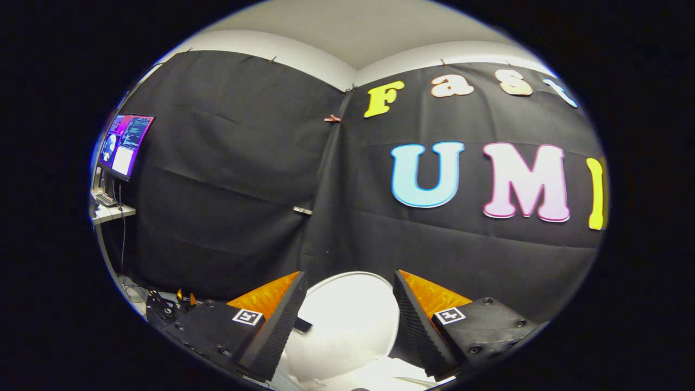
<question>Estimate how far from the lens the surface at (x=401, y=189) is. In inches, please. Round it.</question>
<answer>31 in.</answer>
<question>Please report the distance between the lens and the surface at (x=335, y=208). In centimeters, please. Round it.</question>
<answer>108 cm.</answer>
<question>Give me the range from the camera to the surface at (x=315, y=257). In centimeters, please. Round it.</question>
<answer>104 cm.</answer>
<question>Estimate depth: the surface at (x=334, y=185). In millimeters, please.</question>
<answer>1135 mm.</answer>
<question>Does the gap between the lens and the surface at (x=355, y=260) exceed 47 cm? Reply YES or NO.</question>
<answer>YES.</answer>
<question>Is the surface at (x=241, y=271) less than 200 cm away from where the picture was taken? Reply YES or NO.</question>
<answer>YES.</answer>
